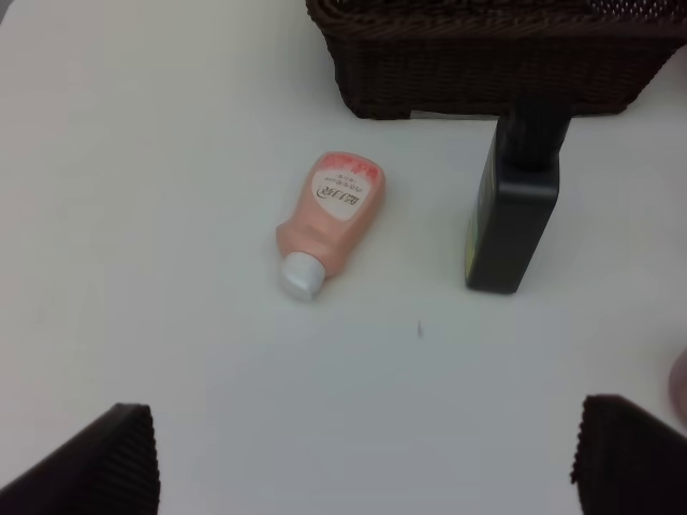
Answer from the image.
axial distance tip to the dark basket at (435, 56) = 385 millimetres
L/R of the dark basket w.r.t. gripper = right
